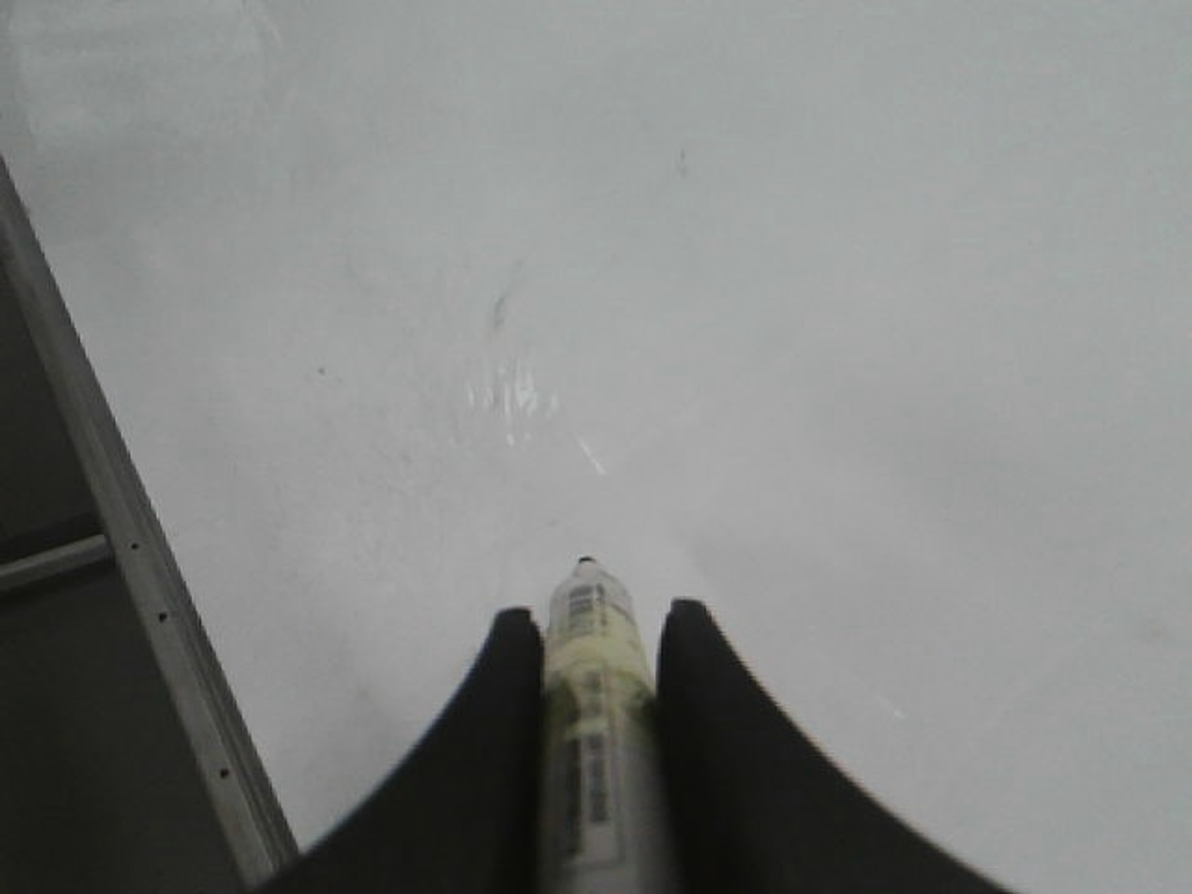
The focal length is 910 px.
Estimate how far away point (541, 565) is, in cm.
26.0
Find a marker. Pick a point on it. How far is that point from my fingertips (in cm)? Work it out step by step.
Where the fingertips would meet: pixel (608, 674), depth ≈ 11.7 cm
Marker: pixel (591, 645), depth ≈ 10.5 cm
Forward = object depth - fingertip depth = 10.5 - 11.7 = -1.2 cm
Right of the fingertips ≈ -0.2 cm
Down from the fingertips ≈ -0.7 cm
Straight-line distance = sqrt(forward^2 + right^2 + down^2) = sqrt((-1.2)^2 + (-0.2)^2 + (-0.7)^2) = 1.4 cm
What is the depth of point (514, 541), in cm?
26.6
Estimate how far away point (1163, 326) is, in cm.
20.6
